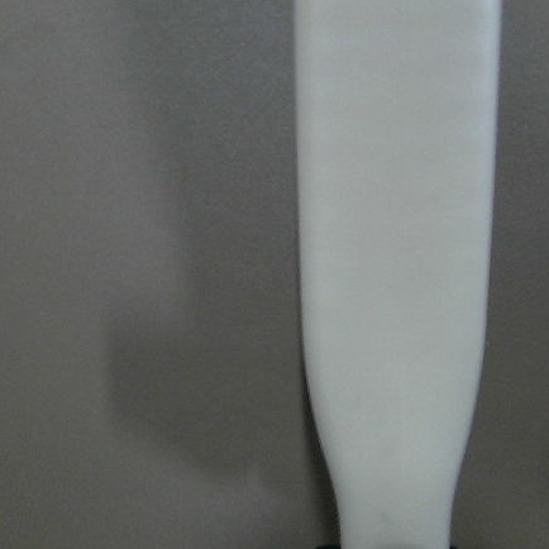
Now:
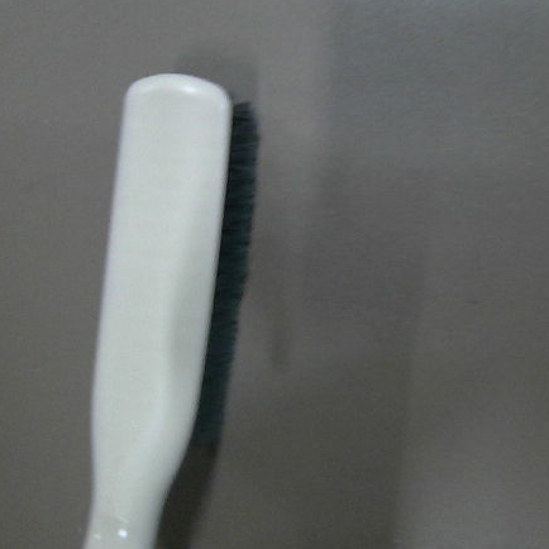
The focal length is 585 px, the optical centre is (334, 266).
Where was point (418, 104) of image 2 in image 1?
out of view
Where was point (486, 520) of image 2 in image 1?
out of view
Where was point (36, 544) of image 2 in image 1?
out of view
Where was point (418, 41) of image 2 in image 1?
out of view
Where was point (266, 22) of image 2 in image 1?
out of view
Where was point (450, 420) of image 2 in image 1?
out of view
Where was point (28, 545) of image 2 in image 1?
out of view
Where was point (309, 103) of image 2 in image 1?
out of view
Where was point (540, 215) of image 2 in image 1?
out of view
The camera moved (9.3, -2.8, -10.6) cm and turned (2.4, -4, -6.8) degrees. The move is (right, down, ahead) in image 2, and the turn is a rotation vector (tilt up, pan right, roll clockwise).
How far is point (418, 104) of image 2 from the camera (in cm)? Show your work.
Same point in image 1: out of view, so can't triangulate
Estimated depth ≈ 26.8 cm
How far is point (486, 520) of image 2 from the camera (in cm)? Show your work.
Same point in image 1: out of view, so can't triangulate
Estimated depth ≈ 27.0 cm
